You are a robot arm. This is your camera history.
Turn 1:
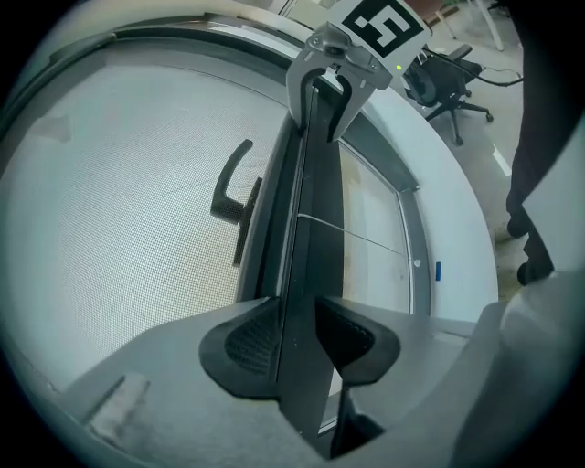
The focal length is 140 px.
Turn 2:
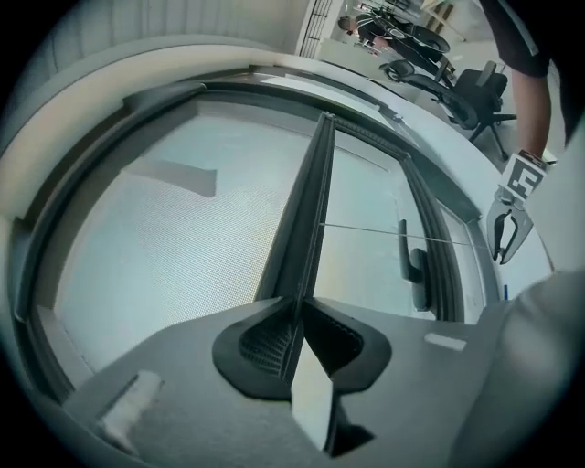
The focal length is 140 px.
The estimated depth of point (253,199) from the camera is 229 mm.
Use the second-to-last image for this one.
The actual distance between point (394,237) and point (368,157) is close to 332 mm.
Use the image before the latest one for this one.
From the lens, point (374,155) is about 445 mm away.
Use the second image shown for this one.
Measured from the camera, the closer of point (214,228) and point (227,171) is point (214,228).
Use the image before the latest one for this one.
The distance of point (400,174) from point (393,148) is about 157 mm.
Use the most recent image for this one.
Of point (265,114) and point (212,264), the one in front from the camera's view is point (212,264).
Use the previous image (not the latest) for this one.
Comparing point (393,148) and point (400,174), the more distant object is point (400,174).
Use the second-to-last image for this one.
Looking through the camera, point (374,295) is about 358 mm away.
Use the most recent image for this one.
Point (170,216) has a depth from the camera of 178 mm.
